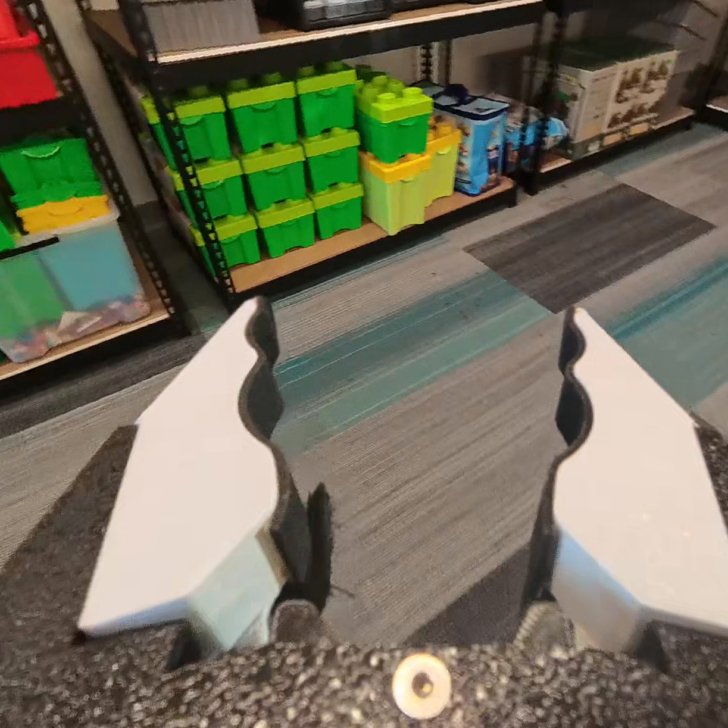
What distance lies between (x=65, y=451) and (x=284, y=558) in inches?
53.38

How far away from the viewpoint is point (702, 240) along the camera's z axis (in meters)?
1.638

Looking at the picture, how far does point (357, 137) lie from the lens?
1.433m

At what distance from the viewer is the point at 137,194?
6.061ft

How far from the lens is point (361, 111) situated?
140.2 centimetres

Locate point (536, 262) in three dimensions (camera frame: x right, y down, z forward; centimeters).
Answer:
(61.6, -36.0, 161.4)

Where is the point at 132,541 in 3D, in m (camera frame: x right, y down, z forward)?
(-0.032, 0.025, 0.073)

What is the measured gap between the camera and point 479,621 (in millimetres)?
872

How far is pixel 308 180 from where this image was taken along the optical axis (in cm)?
149.3

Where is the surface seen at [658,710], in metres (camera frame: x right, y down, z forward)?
(0.030, 0.035, 0.046)

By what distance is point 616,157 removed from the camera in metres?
2.149

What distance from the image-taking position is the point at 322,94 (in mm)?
1318

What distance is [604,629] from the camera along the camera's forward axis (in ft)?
0.211
